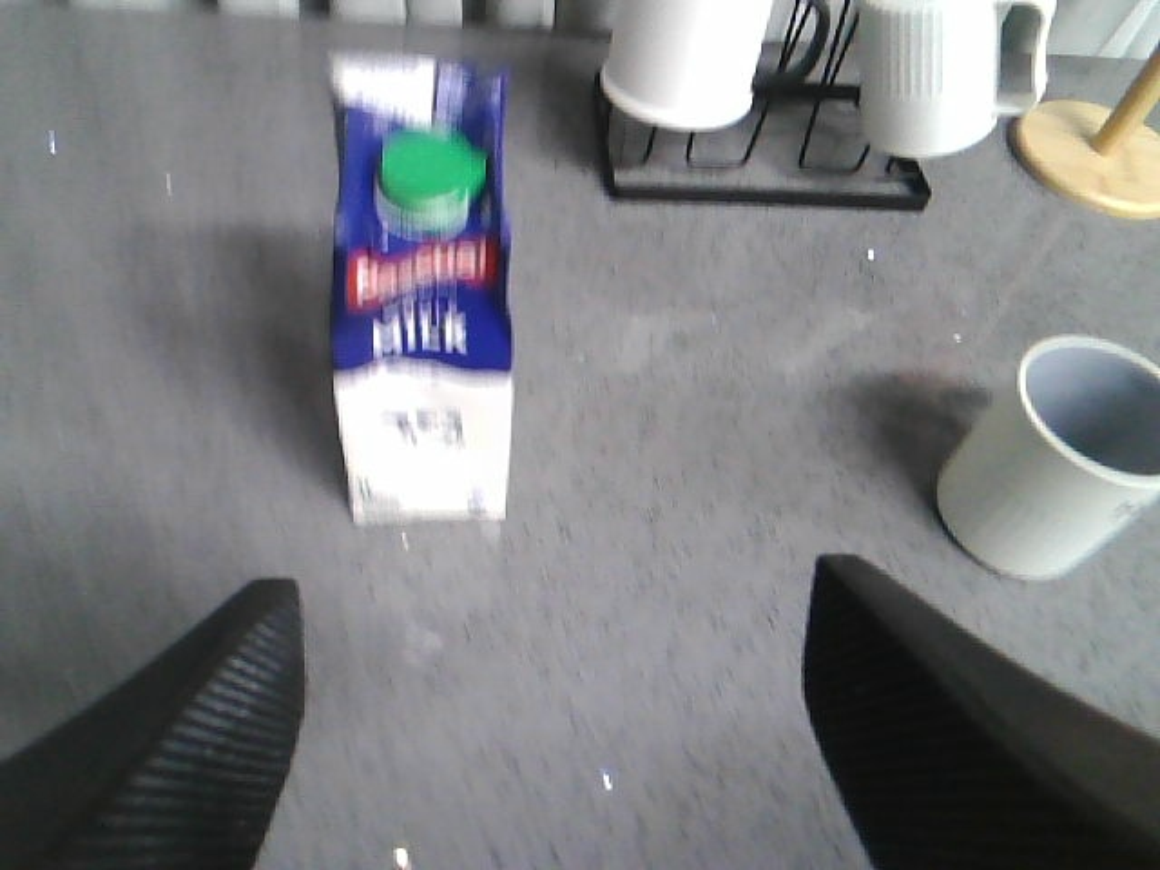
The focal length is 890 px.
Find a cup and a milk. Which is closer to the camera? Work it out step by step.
Cup: pixel (1061, 464), depth ≈ 38.9 cm
Milk: pixel (421, 325), depth ≈ 33.8 cm
Compare the depths: 33.8 < 38.9
Closer: milk
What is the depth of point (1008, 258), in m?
0.611
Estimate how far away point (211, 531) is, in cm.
42.1
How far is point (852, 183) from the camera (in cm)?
63.6
